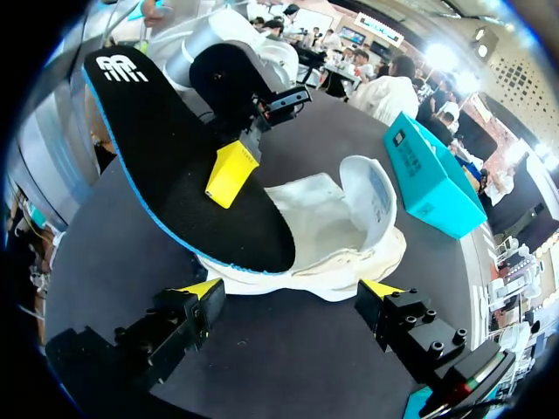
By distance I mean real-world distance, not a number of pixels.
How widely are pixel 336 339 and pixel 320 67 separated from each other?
1447 millimetres

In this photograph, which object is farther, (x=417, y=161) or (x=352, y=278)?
(x=417, y=161)

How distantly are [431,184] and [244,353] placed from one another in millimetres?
455

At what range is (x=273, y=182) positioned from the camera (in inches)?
11.98

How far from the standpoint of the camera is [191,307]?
0.065 metres

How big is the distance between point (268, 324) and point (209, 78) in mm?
266

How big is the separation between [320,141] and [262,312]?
38.9 centimetres

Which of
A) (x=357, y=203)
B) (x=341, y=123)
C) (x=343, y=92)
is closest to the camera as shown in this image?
(x=357, y=203)

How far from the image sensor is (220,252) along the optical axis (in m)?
0.100

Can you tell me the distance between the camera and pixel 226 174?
0.109 m

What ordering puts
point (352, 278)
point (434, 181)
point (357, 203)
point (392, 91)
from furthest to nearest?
point (392, 91), point (434, 181), point (352, 278), point (357, 203)

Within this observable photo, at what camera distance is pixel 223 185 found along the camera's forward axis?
0.357ft

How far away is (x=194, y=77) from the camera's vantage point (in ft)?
0.392

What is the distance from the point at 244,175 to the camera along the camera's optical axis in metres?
0.120

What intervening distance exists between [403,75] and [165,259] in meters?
1.382

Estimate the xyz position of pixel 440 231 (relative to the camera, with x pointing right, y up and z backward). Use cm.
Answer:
(43.4, -5.0, -40.6)

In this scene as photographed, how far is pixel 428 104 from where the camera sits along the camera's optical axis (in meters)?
2.596

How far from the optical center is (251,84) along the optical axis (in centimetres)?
13.5

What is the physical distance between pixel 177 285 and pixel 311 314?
16.7 cm

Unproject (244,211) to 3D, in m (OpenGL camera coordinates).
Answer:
(-0.034, 0.002, -0.133)

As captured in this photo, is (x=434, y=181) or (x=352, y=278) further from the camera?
(x=434, y=181)

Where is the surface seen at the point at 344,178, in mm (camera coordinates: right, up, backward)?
(50, 34, -168)

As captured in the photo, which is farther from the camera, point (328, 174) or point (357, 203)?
point (328, 174)
